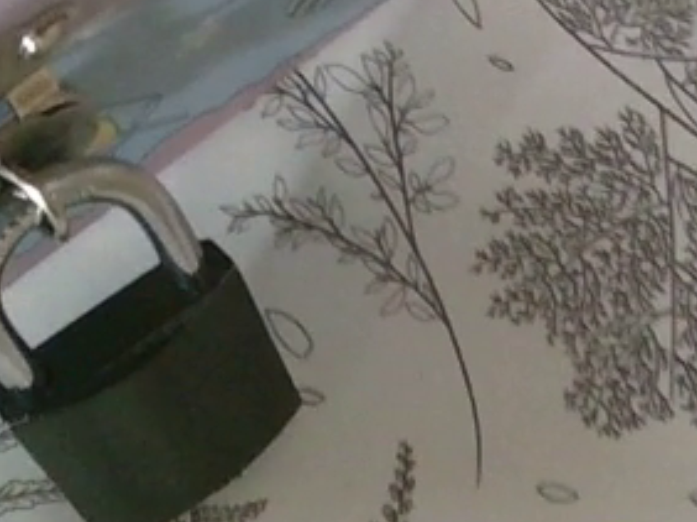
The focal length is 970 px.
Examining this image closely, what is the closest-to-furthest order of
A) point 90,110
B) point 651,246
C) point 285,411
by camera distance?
point 90,110, point 285,411, point 651,246

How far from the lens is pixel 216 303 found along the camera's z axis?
0.11m

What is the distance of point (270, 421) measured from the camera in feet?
0.41

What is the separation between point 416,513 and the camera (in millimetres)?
136

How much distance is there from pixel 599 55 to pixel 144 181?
0.08m

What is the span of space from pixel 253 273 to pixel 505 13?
0.192 ft

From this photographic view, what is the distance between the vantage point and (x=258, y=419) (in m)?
0.12

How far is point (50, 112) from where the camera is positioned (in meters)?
0.09

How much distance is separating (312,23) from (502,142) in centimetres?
3.6

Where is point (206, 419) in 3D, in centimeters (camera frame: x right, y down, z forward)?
(-1.7, 1.9, 11.7)

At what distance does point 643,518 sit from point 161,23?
9.8 centimetres

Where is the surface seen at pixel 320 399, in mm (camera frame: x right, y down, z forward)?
(-4, 20, 137)

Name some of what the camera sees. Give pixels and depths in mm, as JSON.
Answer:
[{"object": "small black square padlock", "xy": [144, 384], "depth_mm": 110}]

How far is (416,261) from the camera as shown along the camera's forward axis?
0.472ft

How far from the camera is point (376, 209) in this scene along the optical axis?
0.474 ft

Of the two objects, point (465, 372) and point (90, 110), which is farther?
point (465, 372)

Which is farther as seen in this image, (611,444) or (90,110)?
(611,444)

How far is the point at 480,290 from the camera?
0.474ft
